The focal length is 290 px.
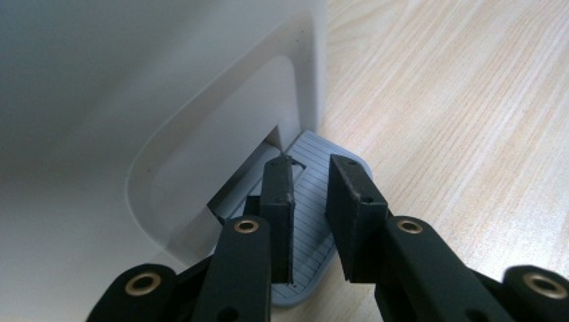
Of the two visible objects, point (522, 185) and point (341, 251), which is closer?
point (341, 251)

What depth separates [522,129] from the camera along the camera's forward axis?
0.440 ft

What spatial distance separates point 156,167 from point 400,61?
0.16 m

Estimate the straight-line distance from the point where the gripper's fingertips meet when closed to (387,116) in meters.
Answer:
0.07

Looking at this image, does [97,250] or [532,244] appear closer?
[97,250]

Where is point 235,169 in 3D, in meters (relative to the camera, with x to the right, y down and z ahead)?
(-0.017, 0.003, 0.104)

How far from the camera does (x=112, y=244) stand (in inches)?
2.89

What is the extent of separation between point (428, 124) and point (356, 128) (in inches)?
1.39

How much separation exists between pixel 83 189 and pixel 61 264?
0.84 inches

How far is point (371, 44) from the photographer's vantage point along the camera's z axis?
18.8 cm

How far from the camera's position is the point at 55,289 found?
0.07 metres

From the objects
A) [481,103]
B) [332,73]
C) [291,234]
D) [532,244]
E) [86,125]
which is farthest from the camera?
[332,73]

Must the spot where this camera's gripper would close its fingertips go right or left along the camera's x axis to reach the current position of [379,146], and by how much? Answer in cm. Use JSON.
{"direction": "right", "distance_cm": 3.6}

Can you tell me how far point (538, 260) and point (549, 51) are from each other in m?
0.13

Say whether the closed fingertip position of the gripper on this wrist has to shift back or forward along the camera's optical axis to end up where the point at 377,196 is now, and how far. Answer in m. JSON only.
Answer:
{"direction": "back", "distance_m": 0.040}

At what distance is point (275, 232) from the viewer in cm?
7.5

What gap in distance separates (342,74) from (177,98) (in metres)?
0.13

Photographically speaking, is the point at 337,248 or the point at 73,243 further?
the point at 337,248

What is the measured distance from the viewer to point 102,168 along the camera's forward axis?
6.1 cm

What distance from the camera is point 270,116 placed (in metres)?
0.11

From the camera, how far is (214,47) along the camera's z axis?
6.8cm

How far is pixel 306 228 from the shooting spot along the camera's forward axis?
9.5cm

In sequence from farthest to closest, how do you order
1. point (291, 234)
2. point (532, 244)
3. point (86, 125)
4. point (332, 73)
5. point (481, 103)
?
point (332, 73), point (481, 103), point (532, 244), point (291, 234), point (86, 125)

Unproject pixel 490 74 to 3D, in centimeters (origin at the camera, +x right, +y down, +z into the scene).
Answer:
(11.2, -4.7, 15.7)

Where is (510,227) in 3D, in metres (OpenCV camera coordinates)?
(0.086, 0.025, 0.110)

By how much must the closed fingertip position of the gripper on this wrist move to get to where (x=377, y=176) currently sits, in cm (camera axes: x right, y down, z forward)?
(3.3, -0.1, 1.8)

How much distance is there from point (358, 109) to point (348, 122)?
0.01m
